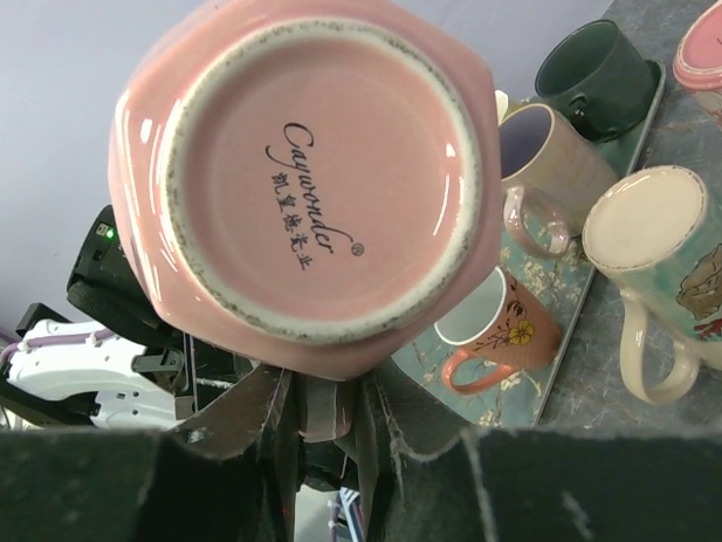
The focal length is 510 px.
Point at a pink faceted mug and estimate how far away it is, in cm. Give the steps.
Pixel: (307, 204)
Edges: (110, 189), (497, 189)
Apparent span = 497 − 110 = 387 px
True span ≈ 6.9 cm
Depth = focal length × true span / apparent span = 510 × 6.9 / 387 = 9.1 cm
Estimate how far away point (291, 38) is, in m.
0.077
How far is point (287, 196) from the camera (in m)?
0.084
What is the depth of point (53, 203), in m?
0.679
